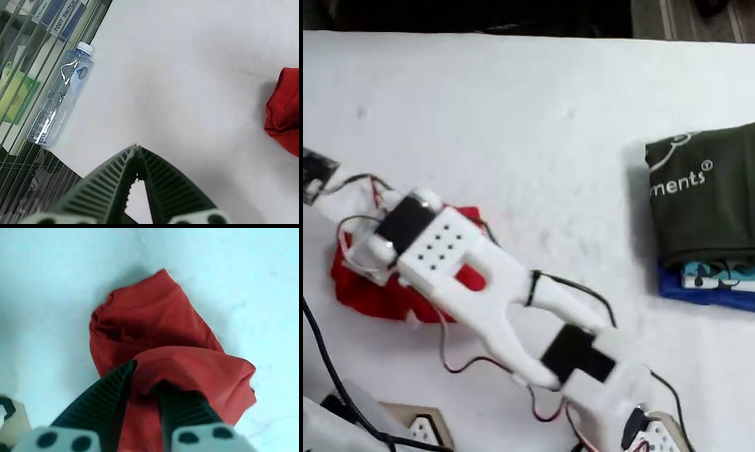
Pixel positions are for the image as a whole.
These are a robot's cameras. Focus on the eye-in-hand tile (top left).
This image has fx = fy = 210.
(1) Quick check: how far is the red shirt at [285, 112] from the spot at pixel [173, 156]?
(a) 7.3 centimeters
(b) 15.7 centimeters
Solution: b
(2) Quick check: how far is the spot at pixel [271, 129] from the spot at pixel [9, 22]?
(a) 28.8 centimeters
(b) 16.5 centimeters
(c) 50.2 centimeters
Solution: c
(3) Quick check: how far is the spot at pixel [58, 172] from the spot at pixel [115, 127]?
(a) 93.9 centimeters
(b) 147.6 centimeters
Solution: a
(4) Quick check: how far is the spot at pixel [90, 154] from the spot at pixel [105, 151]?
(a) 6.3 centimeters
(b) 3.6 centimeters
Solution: b
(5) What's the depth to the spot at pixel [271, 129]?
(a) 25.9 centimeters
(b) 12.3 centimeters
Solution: a
